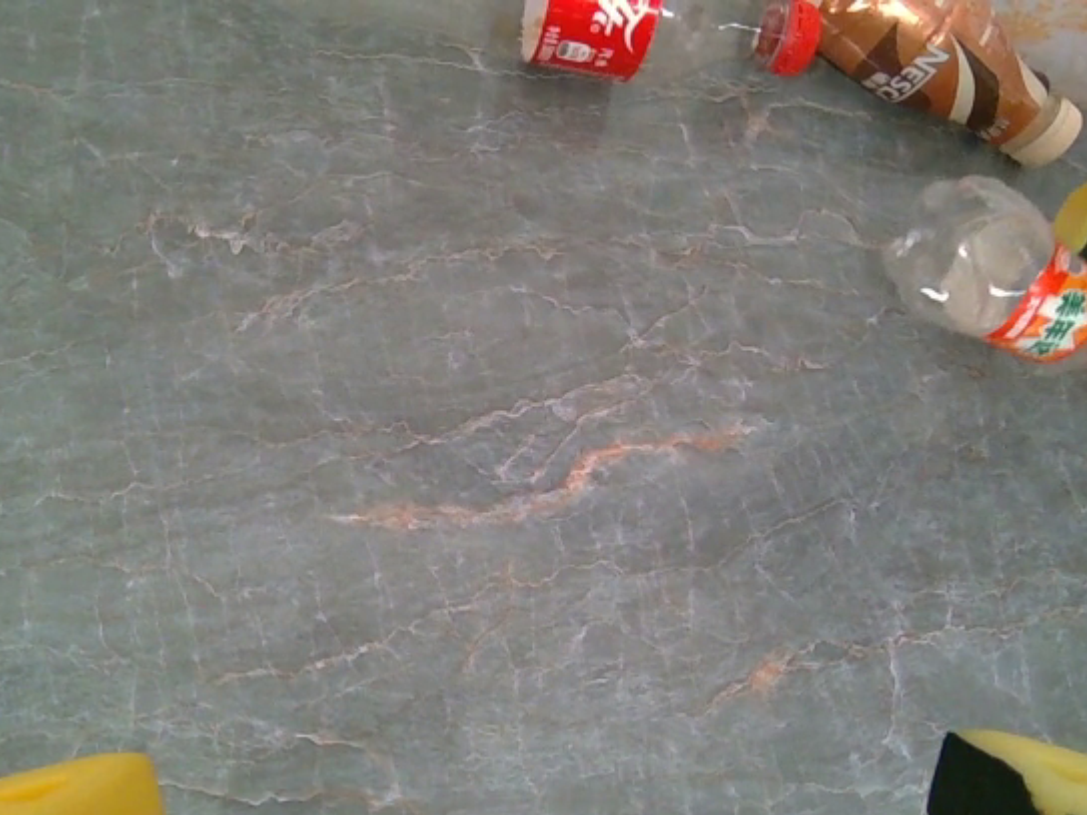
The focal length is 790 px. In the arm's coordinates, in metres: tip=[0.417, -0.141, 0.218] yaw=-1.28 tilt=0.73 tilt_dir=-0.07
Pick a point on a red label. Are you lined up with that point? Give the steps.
Red label: pixel (603, 39)
Going straight down, the gripper lands at: (382, 699)
Offset right in the image ≈ 0.075 m
Offset up in the image ≈ 0.259 m
Image right, in the arm's axes = (cos(yaw), sin(yaw)) = (cos(-1.28), sin(-1.28)) = (0.287, -0.958)
Image up, in the arm's axes = (-sin(yaw), cos(yaw)) = (0.958, 0.287)
Move = offset right * image right + offset up * image up = 0.075 * (0.287, -0.958) + 0.259 * (0.958, 0.287) = (0.270, 0.002) m
Target = tip + move = (0.417, -0.141) + (0.270, 0.002) = (0.687, -0.139) m
Distance to move = sqrt(0.270^2 + 0.002^2) = 0.270 m
Lined up (within 0.02 m)? 0.270 >= 0.02, so no
